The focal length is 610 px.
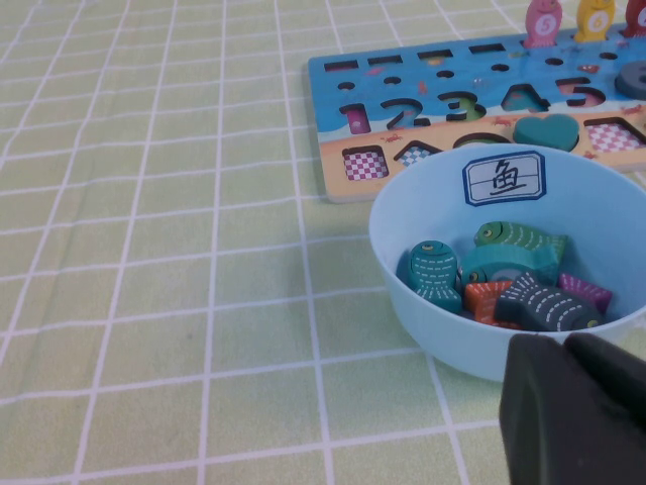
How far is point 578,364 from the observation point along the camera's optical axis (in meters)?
0.098

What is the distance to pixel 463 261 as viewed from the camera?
276 millimetres

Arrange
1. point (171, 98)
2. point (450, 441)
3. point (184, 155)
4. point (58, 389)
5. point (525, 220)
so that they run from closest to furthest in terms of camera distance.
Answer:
point (450, 441) < point (58, 389) < point (525, 220) < point (184, 155) < point (171, 98)

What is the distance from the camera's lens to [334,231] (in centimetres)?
32.3

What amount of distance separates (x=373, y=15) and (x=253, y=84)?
150 millimetres

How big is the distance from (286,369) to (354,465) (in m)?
0.052

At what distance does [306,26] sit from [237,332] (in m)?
0.346

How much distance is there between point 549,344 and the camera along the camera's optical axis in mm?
107

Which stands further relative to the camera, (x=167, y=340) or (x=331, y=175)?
(x=331, y=175)

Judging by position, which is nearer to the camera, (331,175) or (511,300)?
(511,300)

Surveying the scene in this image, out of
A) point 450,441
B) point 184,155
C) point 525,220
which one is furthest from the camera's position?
point 184,155

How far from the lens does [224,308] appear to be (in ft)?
0.945

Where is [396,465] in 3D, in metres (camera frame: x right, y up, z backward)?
(0.026, -0.078, -0.223)

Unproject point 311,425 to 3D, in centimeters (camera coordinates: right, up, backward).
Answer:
(-0.5, -6.8, -23.7)

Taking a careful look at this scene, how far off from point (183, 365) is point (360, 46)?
32.5 centimetres

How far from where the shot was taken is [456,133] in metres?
0.375

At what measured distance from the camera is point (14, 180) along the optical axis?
0.386 metres

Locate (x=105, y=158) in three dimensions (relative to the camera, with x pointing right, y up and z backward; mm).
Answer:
(-141, 59, -398)

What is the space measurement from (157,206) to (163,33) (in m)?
0.262

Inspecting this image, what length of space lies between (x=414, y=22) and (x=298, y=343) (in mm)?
356

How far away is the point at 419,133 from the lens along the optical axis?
378 mm

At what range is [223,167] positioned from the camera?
378mm

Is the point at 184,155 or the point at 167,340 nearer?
the point at 167,340
